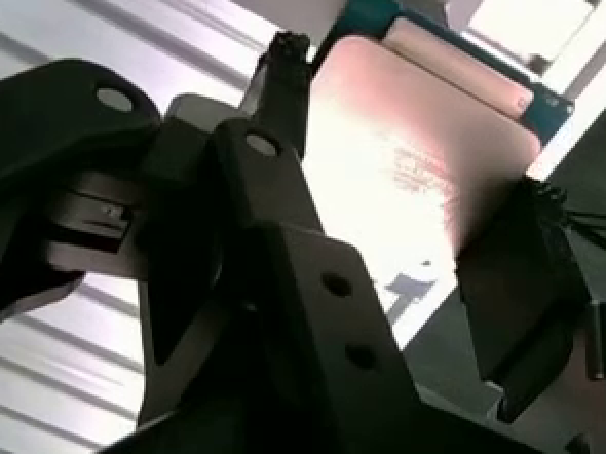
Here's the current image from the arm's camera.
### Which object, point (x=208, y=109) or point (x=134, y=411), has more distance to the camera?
Point (x=134, y=411)

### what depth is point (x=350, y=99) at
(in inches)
5.5 in

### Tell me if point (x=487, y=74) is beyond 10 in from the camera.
No

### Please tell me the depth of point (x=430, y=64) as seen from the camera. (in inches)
5.4 in

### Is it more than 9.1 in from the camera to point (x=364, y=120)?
No

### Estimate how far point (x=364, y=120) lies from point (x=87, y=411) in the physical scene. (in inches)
17.0 in

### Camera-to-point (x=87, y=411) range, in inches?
20.6 in

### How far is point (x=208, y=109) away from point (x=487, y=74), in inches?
1.9 in

